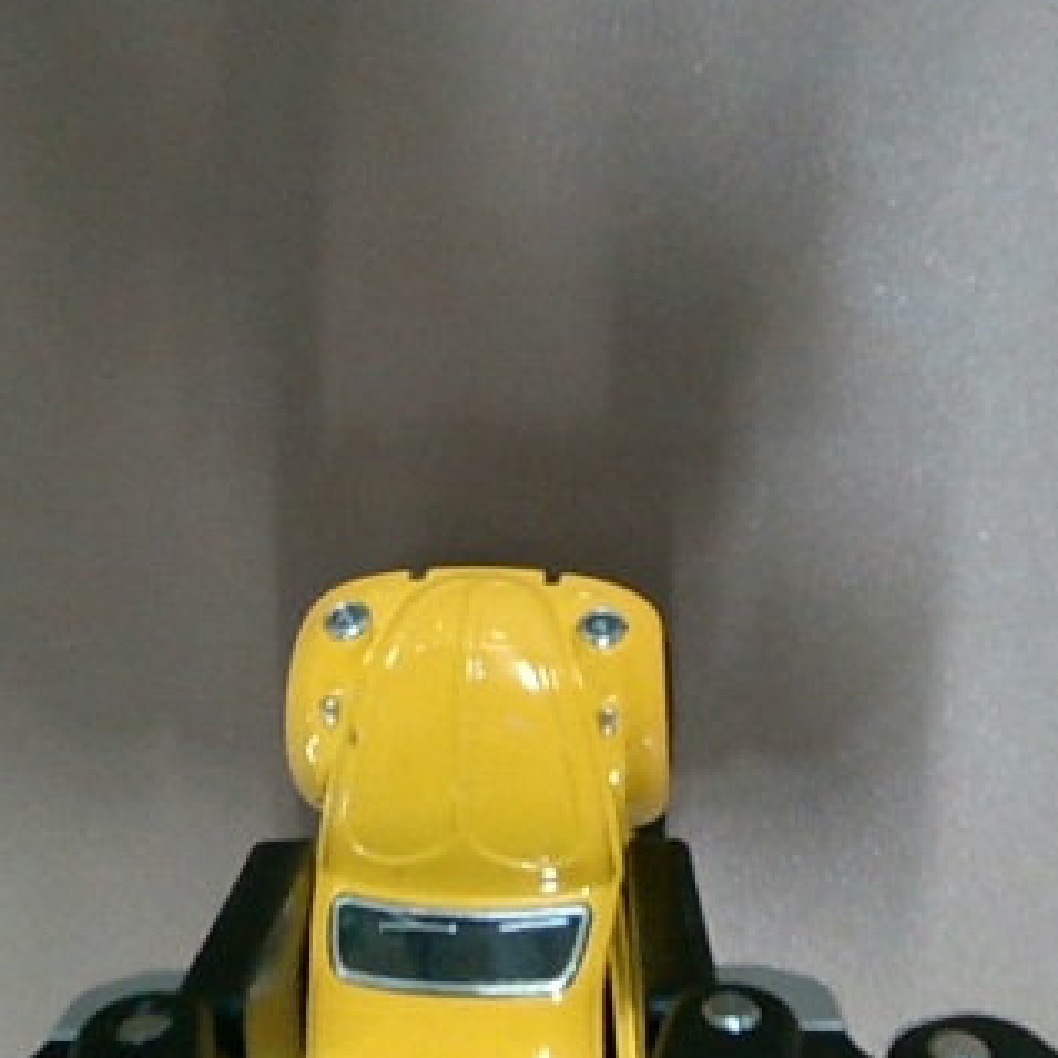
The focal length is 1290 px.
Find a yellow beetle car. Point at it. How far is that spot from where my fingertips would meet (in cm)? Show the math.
Where the fingertips would meet: at (472, 903), depth ≈ 16.4 cm
Yellow beetle car: at (477, 710), depth ≈ 13.8 cm
Ahead = object depth − fingertip depth = 13.8 − 16.4 = -2.6 cm
Right of the fingertips ≈ 0.2 cm
Down from the fingertips ≈ -3.0 cm
Distance = √(ahead² + right² + down²) = √((-2.6)² + 0.2² + (-3.0)²) = 4.0 cm
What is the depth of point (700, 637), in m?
0.17
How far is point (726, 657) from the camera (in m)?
0.17
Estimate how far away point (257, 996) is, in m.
0.13
